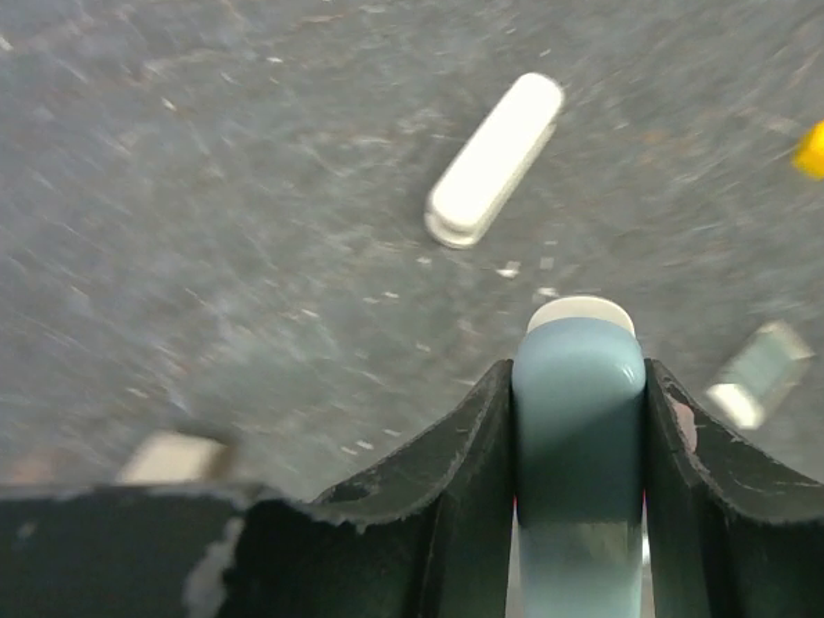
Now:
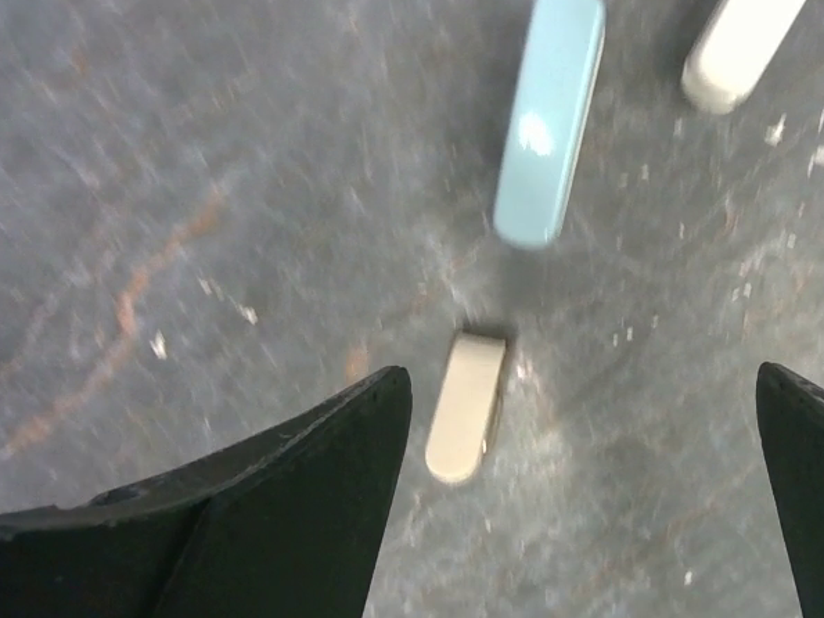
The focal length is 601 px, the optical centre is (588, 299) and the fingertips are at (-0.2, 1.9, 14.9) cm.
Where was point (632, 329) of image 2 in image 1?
[367, 439]
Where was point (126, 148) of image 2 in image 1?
out of view
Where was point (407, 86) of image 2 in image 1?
[170, 203]
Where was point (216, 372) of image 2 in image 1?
out of view
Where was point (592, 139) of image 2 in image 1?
[344, 264]
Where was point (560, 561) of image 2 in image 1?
out of view
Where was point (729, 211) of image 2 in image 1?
[467, 332]
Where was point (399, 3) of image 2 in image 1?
[177, 139]
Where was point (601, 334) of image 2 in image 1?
[333, 443]
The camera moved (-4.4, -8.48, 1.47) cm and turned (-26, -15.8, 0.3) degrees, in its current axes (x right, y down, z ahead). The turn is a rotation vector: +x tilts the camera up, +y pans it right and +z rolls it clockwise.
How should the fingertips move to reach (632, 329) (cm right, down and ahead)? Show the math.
Same point in image 1: (367, 439)
Lens distortion: small
With the camera's turn undone = (367, 439) rotated by (26, 15.8, -0.3) degrees = (544, 160)
Disparity in y = 160 - 329 = -169 px
Pixels from centre = 160 - 299 = -139 px
Depth = (focal length * move down - pixels from centre * move ahead) / disparity = (601 * (-8.48) - (-139) * 1.47) / (-169) = (-5096.48 - (-204.33)) / (-169) = -4892.15 / (-169) = 28.9 cm
Right of the camera = (x - centre x) * depth / focal length = (632 - 588) * 28.9 / 601 = 2.1 cm
Down from the camera = (y - centre y) * depth / focal length = (329 - 299) * 28.9 / 601 = 1.4 cm
From the fingertips = (right, down, depth) - fingertips = (2.1, 1.4, 28.9) - (-0.2, 1.9, 14.9) = (2.3, -0.5, 14.0) cm
Would the fingertips close on that exact spot? no
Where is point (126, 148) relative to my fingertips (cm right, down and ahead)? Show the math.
Same point in image 1: out of view, so can't triangulate
Estimated depth ≈ 27.8 cm
Right of the camera ≈ -21.7 cm
Down from the camera ≈ -7.1 cm
From the fingertips = (right, down, depth) - fingertips = (-21.7, -7.1, 27.8) - (-0.2, 1.9, 14.9) = (-21.5, -9.0, 12.9) cm
Would the fingertips close on that exact spot? no
